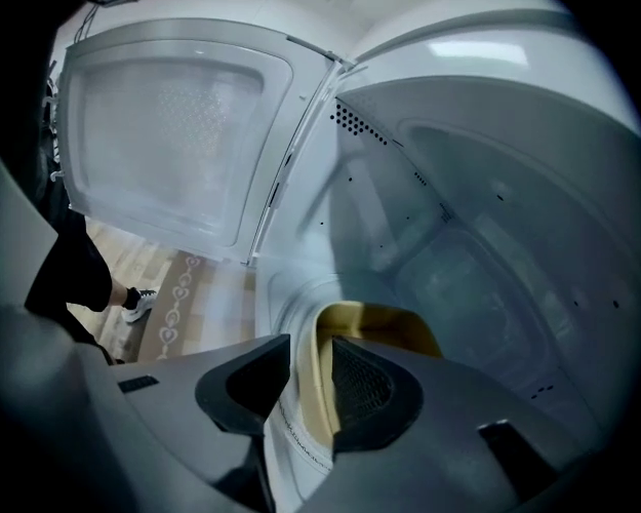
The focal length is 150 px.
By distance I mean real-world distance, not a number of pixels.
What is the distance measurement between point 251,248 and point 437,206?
265 millimetres

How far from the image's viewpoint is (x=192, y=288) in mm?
148

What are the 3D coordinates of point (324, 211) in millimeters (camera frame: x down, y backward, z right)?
(-55, -188, 5)

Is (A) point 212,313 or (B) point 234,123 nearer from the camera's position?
(B) point 234,123

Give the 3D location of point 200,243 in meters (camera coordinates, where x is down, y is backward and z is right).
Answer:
(-0.016, -0.166, -0.151)

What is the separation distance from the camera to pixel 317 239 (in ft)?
0.701

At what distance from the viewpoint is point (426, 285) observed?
0.270 m

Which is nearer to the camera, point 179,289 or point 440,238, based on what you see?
point 179,289

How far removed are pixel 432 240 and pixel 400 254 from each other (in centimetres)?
6.9

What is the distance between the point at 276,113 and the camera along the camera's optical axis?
93mm

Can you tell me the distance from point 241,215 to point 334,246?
0.443 ft

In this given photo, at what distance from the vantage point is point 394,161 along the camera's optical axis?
0.136m

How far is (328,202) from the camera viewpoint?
179 mm

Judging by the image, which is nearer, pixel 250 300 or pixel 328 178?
pixel 328 178

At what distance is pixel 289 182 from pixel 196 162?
3.77 inches

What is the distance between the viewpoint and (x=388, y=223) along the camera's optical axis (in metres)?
0.218

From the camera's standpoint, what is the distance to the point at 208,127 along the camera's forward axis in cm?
9.3
